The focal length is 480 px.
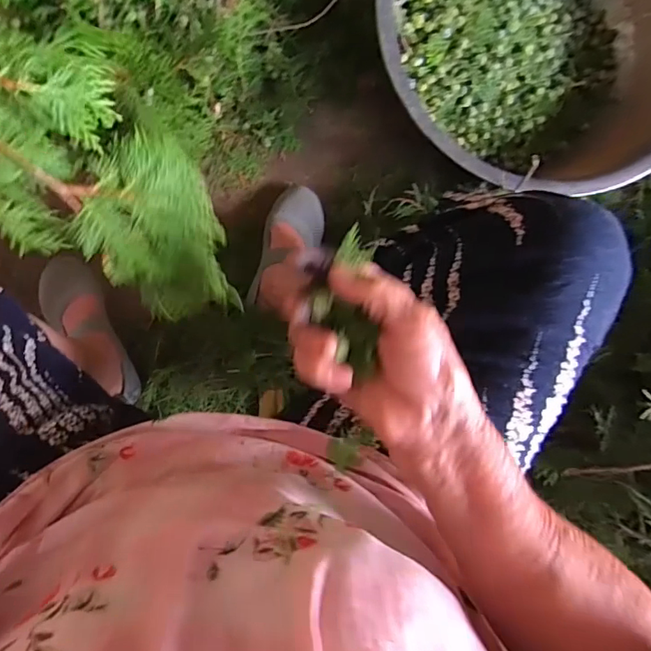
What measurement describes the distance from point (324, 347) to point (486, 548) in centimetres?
14.3

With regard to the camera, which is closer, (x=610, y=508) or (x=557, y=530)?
(x=557, y=530)

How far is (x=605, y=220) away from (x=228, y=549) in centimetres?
33.8

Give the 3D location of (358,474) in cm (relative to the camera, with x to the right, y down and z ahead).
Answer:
(1.9, 11.3, 37.1)

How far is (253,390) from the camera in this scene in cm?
62.6

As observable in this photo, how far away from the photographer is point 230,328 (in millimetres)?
628

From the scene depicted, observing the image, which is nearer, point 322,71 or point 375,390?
point 375,390

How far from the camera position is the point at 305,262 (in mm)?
295

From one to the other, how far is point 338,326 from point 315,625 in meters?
0.16

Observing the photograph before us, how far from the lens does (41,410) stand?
371mm

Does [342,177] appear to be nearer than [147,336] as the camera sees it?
No

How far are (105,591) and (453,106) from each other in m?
0.72

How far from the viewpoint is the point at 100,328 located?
61.4 cm

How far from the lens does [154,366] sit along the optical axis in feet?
2.16

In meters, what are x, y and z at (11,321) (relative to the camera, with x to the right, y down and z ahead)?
(-0.287, -0.003, 0.387)

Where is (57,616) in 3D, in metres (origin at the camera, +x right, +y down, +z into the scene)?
(-0.124, 0.134, 0.198)

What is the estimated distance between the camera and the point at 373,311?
27.8cm

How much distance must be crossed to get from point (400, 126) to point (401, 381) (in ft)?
1.84

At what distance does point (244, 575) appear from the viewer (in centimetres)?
23.7

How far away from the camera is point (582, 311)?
374mm

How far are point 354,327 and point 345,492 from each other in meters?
0.13

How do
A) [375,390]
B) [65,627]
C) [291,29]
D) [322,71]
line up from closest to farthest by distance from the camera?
1. [65,627]
2. [375,390]
3. [291,29]
4. [322,71]

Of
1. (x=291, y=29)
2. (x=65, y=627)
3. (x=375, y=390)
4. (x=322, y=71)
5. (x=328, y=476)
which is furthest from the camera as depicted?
(x=322, y=71)
